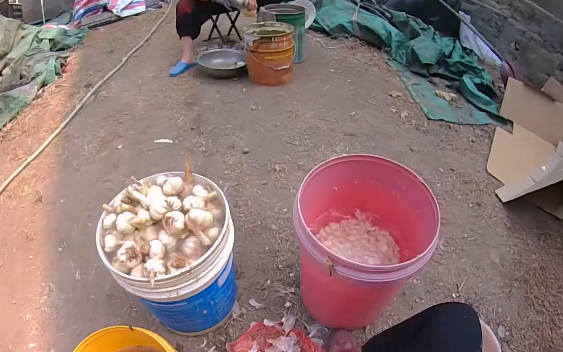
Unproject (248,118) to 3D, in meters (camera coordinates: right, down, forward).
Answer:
(-0.159, -0.294, 1.569)

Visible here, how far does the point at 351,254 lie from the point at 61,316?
0.930m

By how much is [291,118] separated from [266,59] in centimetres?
42.4

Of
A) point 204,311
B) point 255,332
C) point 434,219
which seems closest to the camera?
point 434,219

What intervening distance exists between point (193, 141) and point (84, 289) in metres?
0.818

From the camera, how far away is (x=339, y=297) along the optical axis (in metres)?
0.628

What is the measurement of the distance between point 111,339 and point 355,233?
65.5 cm

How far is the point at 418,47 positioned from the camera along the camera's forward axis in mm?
1914

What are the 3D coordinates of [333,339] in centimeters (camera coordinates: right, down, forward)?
(15.1, 41.8, 73.4)

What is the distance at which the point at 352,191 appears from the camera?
79.3 centimetres

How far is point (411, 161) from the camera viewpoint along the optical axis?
1.315m

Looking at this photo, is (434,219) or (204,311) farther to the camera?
(204,311)

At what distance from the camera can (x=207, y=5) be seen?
76.41 inches

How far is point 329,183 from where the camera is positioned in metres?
0.748

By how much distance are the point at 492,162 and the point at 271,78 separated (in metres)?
1.287

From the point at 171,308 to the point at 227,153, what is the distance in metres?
0.826

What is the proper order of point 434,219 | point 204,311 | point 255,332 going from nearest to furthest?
point 434,219 → point 204,311 → point 255,332

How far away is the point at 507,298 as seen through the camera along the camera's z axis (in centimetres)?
78.8

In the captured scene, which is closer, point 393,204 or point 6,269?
point 393,204

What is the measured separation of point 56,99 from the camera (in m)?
1.931

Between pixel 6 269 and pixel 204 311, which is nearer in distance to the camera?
pixel 204 311

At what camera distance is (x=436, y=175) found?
4.076 feet

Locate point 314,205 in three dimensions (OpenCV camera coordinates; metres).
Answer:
(0.081, 0.070, 0.753)
